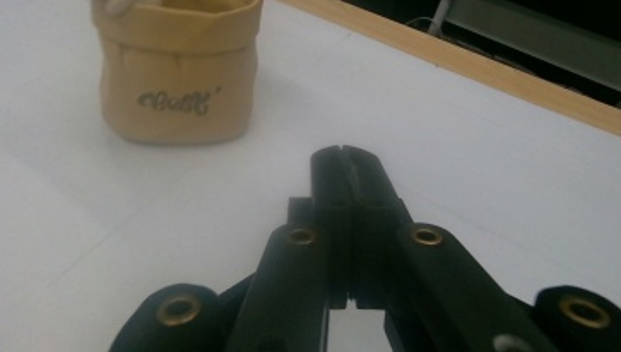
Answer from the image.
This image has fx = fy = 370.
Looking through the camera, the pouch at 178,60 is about 16.3 cm away.
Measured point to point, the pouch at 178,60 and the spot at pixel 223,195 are 6.7 cm apart.
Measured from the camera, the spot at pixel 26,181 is 17.4 cm away.
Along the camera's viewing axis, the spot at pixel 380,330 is 15.1 cm out.
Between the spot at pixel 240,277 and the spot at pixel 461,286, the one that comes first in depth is the spot at pixel 461,286.
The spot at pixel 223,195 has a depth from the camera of 18.6 cm.
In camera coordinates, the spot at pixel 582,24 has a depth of 126.3 cm.
